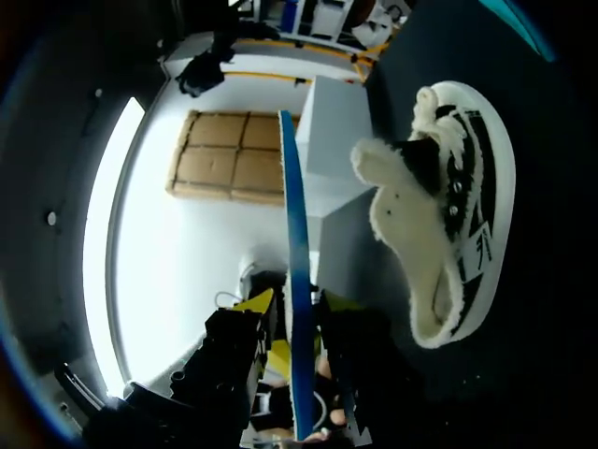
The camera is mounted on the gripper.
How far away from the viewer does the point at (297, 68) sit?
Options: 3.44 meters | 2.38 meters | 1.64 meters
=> 1.64 meters
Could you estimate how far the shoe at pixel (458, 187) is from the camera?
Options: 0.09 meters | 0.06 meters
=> 0.09 meters
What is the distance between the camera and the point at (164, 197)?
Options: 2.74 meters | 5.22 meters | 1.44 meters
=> 1.44 meters
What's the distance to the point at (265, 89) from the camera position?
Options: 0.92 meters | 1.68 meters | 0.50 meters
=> 1.68 meters
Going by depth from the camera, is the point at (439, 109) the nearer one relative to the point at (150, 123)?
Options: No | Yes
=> Yes
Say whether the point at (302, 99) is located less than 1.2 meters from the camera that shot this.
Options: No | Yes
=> No
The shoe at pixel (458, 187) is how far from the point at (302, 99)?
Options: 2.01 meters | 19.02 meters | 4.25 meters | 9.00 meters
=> 2.01 meters
